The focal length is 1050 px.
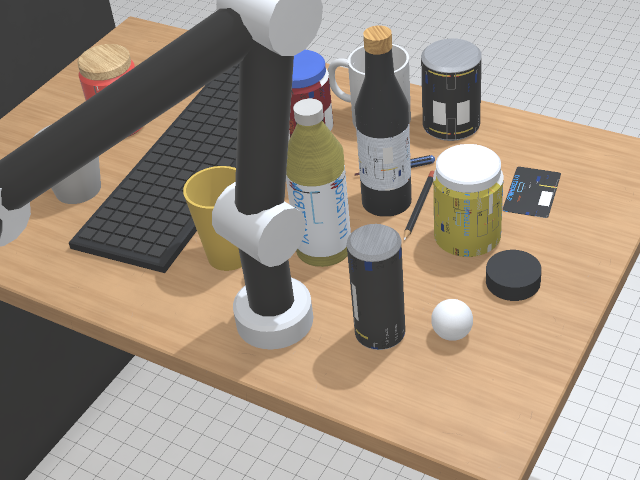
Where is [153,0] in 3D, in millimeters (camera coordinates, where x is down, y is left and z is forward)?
(-697, 485, 3053)

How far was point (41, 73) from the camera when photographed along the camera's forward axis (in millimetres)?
1576

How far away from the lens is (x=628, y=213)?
3.958 feet

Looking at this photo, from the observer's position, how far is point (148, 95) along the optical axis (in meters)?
0.925

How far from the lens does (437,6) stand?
2.891 meters

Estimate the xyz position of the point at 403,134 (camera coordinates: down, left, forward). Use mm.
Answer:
(-118, -93, 1170)

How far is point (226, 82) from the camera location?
1.452 metres

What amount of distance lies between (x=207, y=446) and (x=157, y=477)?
0.334ft

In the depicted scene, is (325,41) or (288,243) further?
(325,41)

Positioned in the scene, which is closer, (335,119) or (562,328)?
(562,328)

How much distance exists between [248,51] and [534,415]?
43.7 centimetres

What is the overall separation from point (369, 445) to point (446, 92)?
0.475 metres

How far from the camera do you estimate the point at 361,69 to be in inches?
53.73

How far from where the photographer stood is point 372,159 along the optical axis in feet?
3.888

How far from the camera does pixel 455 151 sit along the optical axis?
44.95 inches

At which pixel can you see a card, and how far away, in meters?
(532, 192), 1.247 meters

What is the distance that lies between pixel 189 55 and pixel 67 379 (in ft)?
3.537

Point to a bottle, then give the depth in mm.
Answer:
(382, 130), 1154 mm

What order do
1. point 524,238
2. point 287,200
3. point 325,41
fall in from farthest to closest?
point 325,41 → point 287,200 → point 524,238
